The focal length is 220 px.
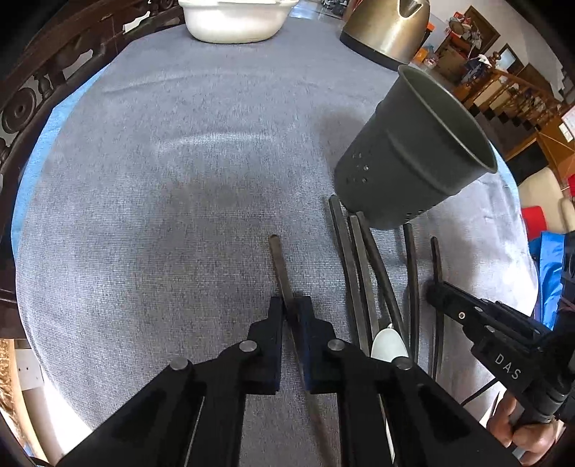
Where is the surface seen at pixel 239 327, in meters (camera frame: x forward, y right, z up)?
(0.126, -0.028, -0.049)

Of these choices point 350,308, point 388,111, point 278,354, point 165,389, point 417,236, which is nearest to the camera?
point 165,389

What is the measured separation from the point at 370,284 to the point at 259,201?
98mm

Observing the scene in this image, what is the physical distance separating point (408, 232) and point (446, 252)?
0.219 feet

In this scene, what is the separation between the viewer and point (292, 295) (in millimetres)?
134

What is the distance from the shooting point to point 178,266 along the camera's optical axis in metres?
0.13

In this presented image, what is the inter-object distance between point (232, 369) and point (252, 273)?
0.257ft

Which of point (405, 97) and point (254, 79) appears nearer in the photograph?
point (405, 97)

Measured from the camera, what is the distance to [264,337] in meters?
0.08

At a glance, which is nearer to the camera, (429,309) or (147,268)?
(147,268)

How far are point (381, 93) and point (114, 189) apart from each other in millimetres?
354

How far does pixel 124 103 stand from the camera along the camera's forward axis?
0.494ft

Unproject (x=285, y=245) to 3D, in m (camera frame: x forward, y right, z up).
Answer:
(0.147, -0.001, 0.001)

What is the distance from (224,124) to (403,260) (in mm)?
191

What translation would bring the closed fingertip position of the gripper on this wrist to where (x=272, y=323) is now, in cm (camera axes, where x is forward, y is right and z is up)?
(-3.8, -0.6, 0.1)

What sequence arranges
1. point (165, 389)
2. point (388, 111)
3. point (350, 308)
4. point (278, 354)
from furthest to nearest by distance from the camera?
point (350, 308) > point (388, 111) > point (278, 354) > point (165, 389)

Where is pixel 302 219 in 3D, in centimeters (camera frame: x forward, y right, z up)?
(15.5, 1.1, 1.9)

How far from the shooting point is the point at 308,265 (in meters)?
0.15

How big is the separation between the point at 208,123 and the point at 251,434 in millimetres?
245

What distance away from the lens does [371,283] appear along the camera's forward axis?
0.15 meters

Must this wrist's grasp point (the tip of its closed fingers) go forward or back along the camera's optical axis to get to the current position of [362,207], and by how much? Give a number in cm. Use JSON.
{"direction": "forward", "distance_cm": 2.2}

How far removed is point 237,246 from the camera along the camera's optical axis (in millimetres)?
140

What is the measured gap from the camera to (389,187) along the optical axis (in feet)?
0.41

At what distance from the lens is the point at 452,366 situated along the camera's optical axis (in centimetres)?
14.9

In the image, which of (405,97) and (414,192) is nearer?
(405,97)

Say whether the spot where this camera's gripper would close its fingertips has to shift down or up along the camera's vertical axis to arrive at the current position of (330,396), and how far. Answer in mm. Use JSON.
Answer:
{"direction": "down", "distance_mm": 68}

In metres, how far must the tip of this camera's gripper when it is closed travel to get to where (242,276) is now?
0.03
